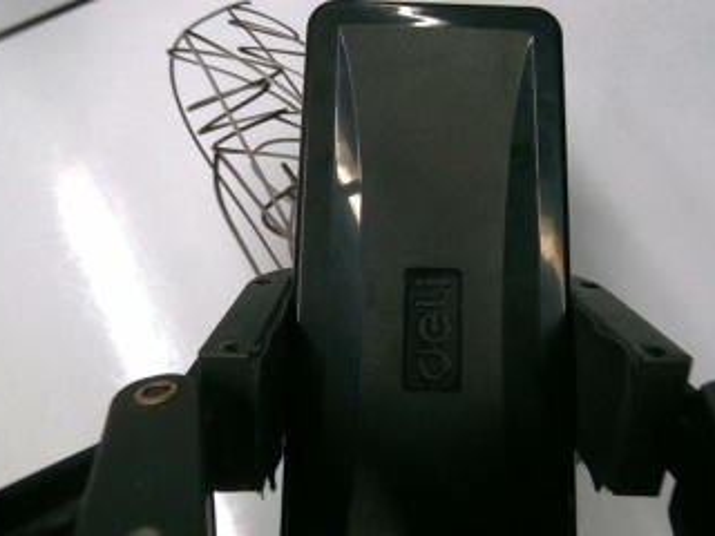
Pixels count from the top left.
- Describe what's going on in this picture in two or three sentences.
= A dark gripper is holding a black rectangular object marked "deli" between its two jaws. Behind it is a shiny, pale surface with a tangle of dark, looping lines partly hidden by the object. A bright streak of reflected light shows on the left.
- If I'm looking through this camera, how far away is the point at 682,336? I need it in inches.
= 5.4
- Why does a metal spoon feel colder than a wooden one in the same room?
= Metal conducts heat away from your hand faster than wood does.
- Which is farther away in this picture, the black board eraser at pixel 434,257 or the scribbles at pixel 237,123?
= scribbles
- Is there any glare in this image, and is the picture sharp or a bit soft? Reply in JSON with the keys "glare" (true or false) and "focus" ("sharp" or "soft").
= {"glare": true, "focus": "soft"}
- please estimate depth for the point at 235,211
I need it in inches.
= 5.8
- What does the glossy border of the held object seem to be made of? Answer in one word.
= Plastic
